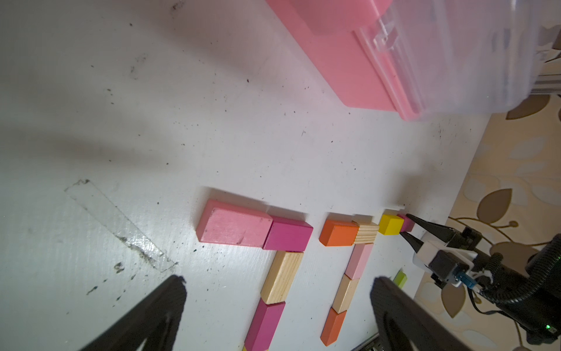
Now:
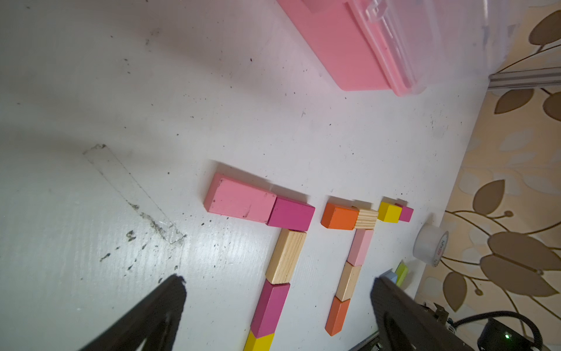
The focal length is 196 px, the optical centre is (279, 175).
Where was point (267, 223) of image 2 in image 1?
[263, 247]
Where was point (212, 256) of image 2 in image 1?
[205, 280]
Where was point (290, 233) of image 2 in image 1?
[287, 254]
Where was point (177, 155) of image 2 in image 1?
[167, 185]
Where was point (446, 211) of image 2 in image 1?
[449, 217]
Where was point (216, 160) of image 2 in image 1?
[209, 186]
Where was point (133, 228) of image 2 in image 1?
[121, 260]
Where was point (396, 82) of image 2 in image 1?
[403, 108]
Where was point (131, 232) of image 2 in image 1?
[119, 264]
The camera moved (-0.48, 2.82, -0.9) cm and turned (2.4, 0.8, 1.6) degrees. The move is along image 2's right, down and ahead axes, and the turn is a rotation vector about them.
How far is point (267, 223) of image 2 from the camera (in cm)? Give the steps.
In image 1: (263, 247)
Lens distortion: small
Without the rotation = (263, 247) rotated by (-2.4, -0.8, -1.6) degrees = (262, 257)
Shift in y = 257 - 223 = 34 px
Pixels from centre = 257 - 175 = 82 px
Depth = (focal length * move down - pixels from centre * move ahead) / shift = (196 * 2.82 - 82 * (-0.9)) / 34 = (552.72 - (-73.8)) / 34 = 626.52 / 34 = 18.4 cm
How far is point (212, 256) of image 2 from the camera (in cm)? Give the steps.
In image 1: (205, 280)
Lens distortion: small, but non-square pixels can throw off triangulation
Estimated depth ~ 18.2 cm
